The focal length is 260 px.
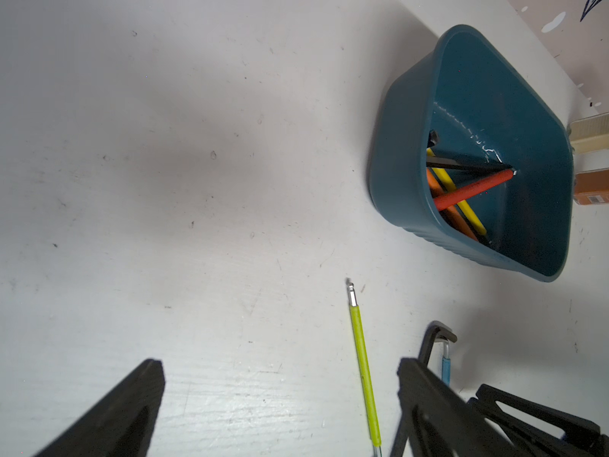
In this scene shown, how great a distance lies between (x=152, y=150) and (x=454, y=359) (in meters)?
0.361

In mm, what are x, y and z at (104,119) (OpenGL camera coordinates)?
(-121, 62, -143)

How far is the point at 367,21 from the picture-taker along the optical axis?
0.251 metres

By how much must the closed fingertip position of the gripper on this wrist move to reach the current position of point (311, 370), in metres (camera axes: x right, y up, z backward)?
(0.013, -0.061, -0.119)

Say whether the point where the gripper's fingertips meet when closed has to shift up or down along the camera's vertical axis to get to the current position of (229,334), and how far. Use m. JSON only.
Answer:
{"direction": "down", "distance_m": 0.022}

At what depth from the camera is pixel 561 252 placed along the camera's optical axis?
300 millimetres

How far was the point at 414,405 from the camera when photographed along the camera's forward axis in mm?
90

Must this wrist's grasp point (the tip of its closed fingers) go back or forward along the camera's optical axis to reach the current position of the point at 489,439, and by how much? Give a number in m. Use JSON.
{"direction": "back", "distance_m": 0.031}

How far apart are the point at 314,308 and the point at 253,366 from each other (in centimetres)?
6.3

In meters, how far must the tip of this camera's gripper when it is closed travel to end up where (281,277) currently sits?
0.108

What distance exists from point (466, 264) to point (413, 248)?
0.311 feet

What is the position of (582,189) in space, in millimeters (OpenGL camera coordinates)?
(463, 61, -474)

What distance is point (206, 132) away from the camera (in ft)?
0.568

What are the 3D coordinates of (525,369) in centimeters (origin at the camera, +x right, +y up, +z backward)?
(30.6, -18.4, -39.3)

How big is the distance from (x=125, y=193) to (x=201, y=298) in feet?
0.262

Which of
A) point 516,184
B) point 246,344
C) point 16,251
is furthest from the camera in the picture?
point 516,184

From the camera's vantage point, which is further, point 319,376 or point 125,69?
point 319,376

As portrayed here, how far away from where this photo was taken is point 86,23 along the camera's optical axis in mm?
139

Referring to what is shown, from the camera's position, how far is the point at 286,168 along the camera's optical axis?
205 mm

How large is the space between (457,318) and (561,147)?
213mm

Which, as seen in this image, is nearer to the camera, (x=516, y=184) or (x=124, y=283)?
(x=124, y=283)

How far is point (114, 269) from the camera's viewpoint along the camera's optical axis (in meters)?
0.145

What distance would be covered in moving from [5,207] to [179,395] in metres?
0.142

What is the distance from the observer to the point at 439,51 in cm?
20.2

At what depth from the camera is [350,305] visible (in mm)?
235

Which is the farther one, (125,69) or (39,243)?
(125,69)

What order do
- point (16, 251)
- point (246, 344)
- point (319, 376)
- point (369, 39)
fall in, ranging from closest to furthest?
1. point (16, 251)
2. point (246, 344)
3. point (319, 376)
4. point (369, 39)
